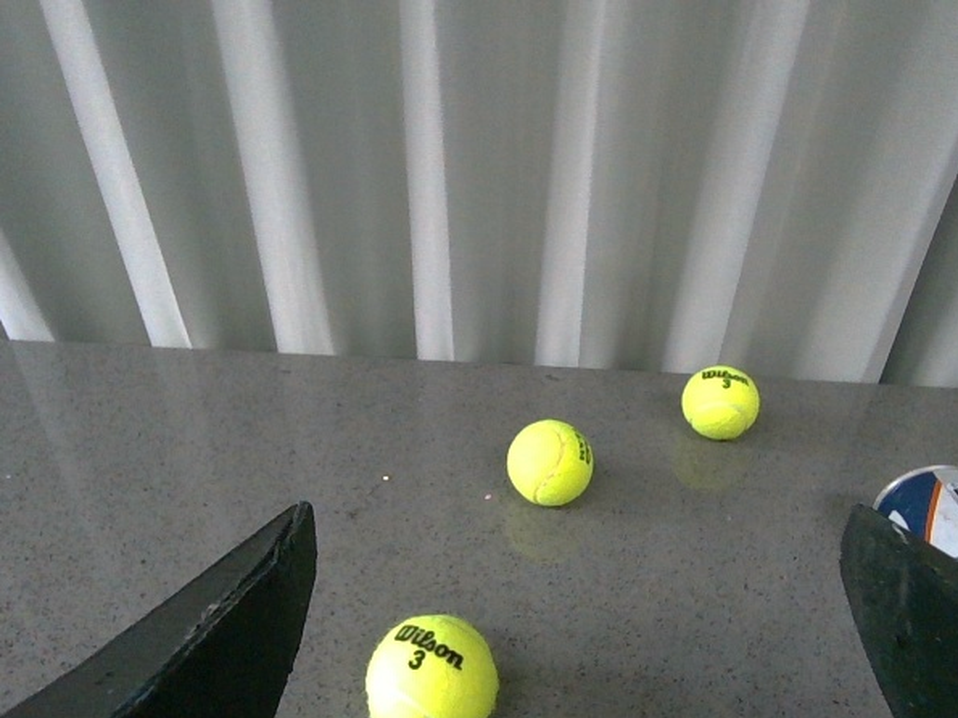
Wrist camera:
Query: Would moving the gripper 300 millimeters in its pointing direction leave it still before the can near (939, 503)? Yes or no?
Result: no
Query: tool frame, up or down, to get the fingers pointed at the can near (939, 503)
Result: down
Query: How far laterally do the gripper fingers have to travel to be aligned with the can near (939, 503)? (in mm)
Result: right: 227 millimeters
